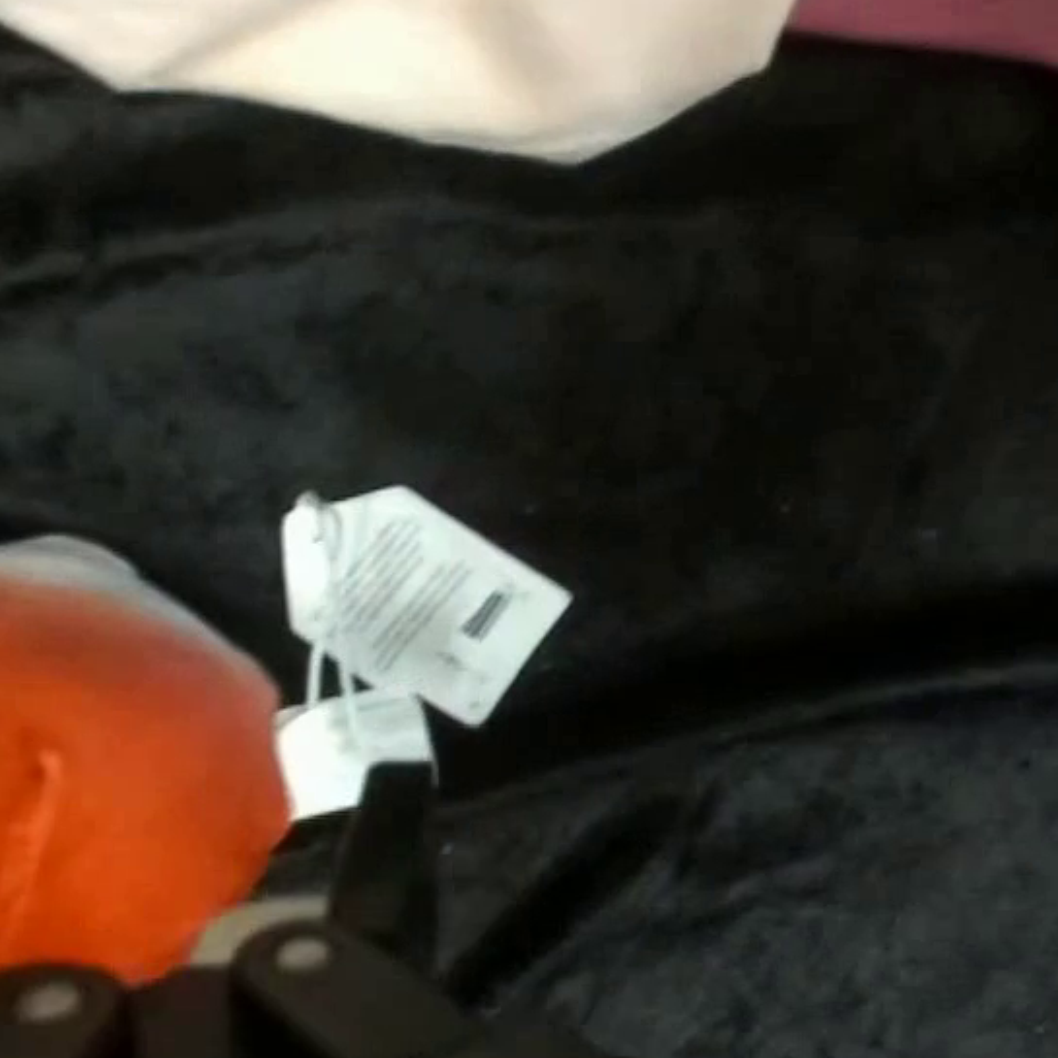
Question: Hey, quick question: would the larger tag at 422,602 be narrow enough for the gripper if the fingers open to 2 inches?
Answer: Yes.

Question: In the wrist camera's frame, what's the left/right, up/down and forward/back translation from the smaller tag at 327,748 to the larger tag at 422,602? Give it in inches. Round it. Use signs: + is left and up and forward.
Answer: [-1, +1, +1]

